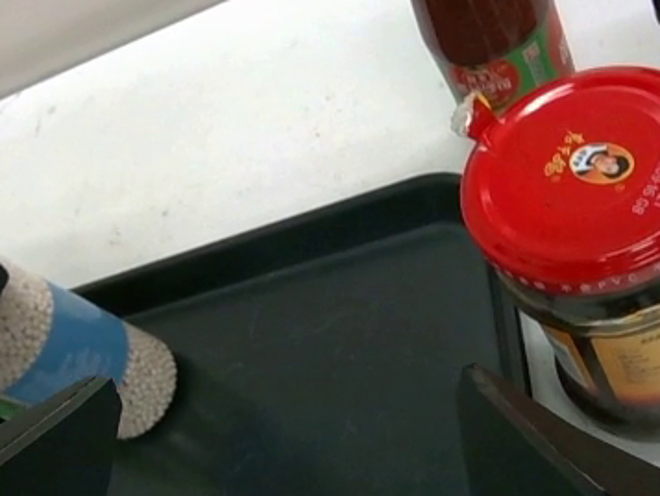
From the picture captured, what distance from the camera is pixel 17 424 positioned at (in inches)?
4.36

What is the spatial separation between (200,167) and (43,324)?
191 millimetres

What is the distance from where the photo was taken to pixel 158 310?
1.411 feet

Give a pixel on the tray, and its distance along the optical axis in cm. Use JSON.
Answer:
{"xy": [324, 454], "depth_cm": 32.8}

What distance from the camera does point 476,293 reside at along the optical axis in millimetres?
336

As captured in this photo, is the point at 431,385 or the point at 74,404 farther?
the point at 431,385

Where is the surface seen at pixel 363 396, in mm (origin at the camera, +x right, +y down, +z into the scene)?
(15, 69, 334)

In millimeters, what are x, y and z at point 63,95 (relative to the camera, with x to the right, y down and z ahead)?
(-231, -132, 632)

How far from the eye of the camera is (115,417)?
14.8cm

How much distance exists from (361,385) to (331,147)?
0.157m

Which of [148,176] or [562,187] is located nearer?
[562,187]

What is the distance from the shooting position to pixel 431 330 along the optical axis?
1.103 ft

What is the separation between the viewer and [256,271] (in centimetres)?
40.3

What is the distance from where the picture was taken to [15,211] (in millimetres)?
569

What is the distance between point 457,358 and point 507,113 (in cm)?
14.7

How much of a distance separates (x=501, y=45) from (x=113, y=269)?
0.963ft

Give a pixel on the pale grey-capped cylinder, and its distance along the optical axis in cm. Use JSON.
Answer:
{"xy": [65, 348], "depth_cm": 33.0}

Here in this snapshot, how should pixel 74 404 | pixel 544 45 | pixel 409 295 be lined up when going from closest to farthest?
1. pixel 74 404
2. pixel 544 45
3. pixel 409 295

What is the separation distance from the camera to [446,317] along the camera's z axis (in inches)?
13.24
